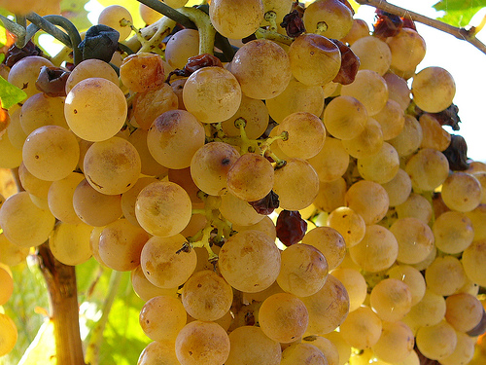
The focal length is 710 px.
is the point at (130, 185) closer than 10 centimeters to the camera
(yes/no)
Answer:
No
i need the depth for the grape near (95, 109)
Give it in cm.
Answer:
19.6 centimeters.
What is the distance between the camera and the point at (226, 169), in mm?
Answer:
I'd say 195 millimeters.
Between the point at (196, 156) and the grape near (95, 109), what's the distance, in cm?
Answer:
I'd say 3.0 centimeters.
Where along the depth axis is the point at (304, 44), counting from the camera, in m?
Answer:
It's 0.211 meters away.
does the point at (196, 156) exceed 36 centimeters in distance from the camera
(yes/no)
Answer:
No
